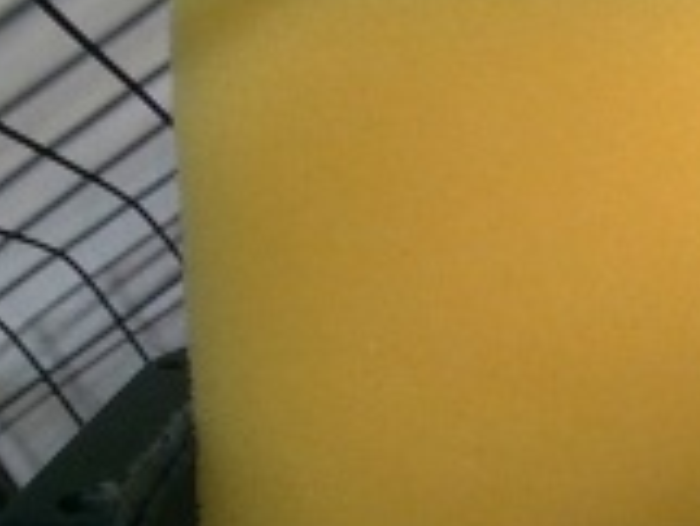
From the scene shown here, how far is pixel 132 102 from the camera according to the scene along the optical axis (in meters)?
0.155

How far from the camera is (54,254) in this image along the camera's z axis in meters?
0.150

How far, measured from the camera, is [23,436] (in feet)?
0.493

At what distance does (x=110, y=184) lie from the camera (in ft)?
0.473

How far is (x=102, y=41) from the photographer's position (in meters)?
0.157

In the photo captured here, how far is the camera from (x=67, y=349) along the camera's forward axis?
151 millimetres

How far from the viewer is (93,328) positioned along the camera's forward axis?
5.95 inches

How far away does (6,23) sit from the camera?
0.529 ft

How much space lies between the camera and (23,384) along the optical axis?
0.151 meters

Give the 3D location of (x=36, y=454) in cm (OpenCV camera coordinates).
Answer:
(-4.6, 2.9, 15.0)
